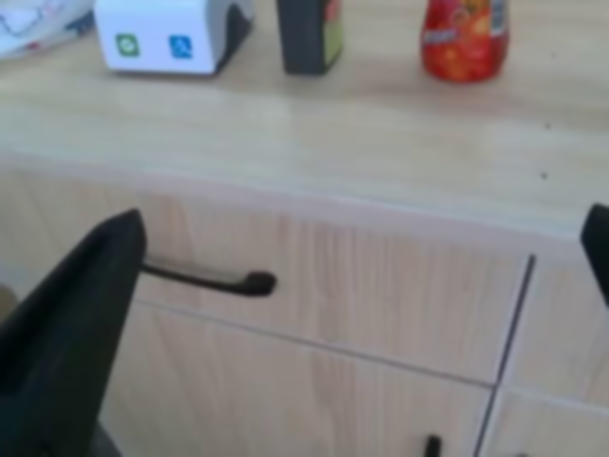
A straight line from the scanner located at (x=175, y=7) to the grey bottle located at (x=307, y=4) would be 3.9 in long.
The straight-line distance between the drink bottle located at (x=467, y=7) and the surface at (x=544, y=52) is 4.1 in.
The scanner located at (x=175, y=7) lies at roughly 17.0 in from the camera.
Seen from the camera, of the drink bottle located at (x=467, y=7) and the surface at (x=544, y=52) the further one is the surface at (x=544, y=52).
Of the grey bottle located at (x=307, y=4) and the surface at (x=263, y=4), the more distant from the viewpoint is the surface at (x=263, y=4).
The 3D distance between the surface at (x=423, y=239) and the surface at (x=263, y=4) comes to 13.7 in.
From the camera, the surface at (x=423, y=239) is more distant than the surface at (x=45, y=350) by 9.2 in.
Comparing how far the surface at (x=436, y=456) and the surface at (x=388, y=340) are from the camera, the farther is the surface at (x=436, y=456).
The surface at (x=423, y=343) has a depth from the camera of 15.2 in.
